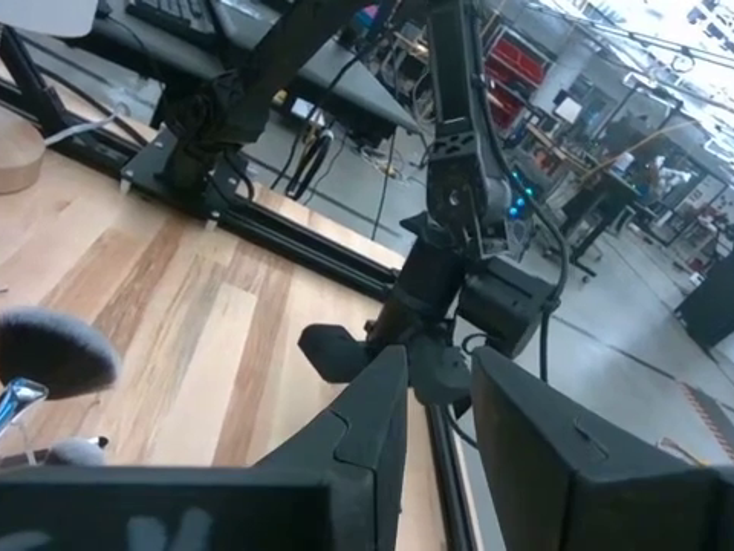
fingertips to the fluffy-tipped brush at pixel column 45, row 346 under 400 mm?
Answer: yep
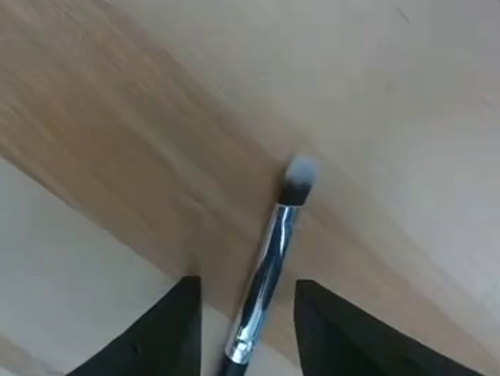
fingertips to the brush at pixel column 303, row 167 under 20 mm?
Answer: nope
